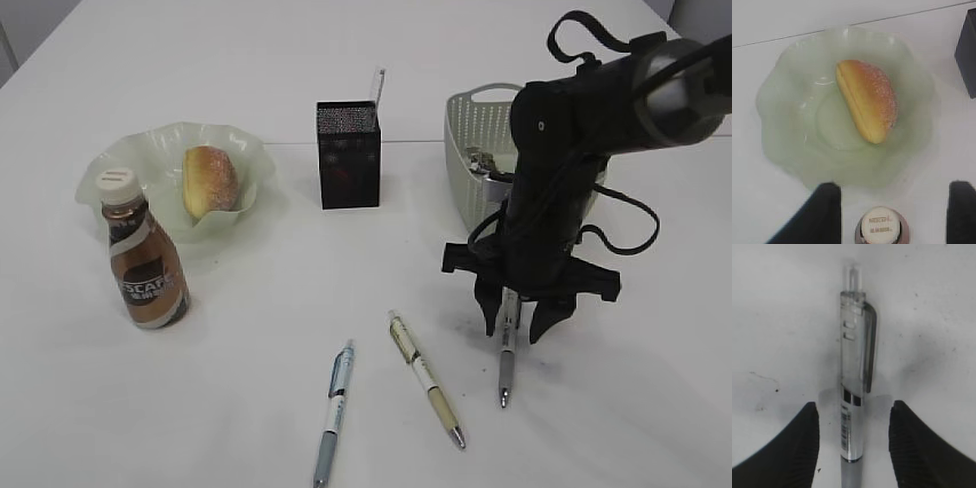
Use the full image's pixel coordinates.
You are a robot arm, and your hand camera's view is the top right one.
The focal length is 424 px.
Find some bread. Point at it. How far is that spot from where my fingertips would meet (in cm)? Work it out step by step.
Where the fingertips would meet: at (895, 213), depth ≈ 12.0 cm
Bread: at (866, 100), depth ≈ 50.5 cm
Ahead = object depth - fingertip depth = 50.5 - 12.0 = 38.5 cm
Right of the fingertips ≈ -2.7 cm
Down from the fingertips ≈ -3.2 cm
Distance = sqrt(ahead^2 + right^2 + down^2) = sqrt(38.5^2 + (-2.7)^2 + (-3.2)^2) = 38.7 cm
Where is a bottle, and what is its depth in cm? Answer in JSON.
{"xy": [882, 234], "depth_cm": 34.9}
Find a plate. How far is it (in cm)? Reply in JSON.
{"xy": [786, 116], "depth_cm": 53.1}
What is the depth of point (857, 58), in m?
0.567
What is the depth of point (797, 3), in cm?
63.6
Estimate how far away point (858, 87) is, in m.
0.510
